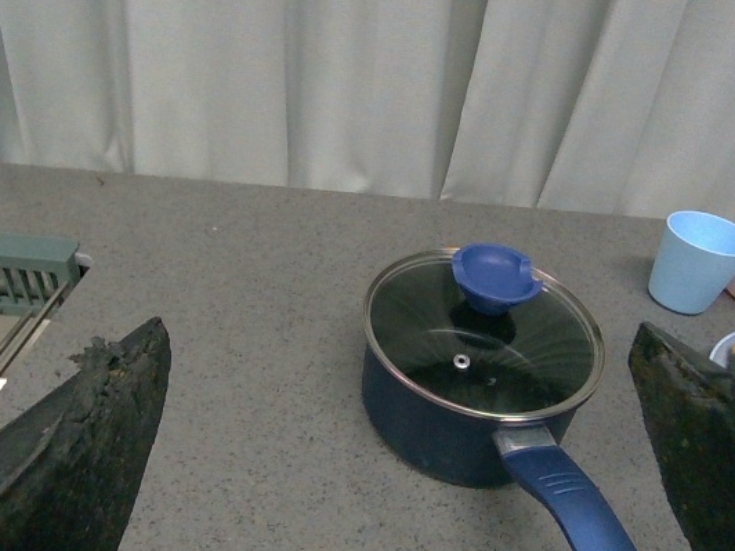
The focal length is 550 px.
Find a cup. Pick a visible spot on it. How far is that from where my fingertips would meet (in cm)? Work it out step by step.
Where the fingertips would meet: pixel (401, 338), depth ~ 10.2 cm
Cup: pixel (694, 257), depth ~ 51.5 cm
Forward = object depth - fingertip depth = 51.5 - 10.2 = 41.3 cm
Right of the fingertips ~ 31.9 cm
Down from the fingertips ~ 0.0 cm
Straight-line distance = sqrt(forward**2 + right**2 + down**2) = sqrt(41.3**2 + 31.9**2 + 0.0**2) = 52.2 cm
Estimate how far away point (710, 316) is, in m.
0.557
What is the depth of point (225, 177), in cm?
71.5
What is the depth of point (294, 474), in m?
0.378
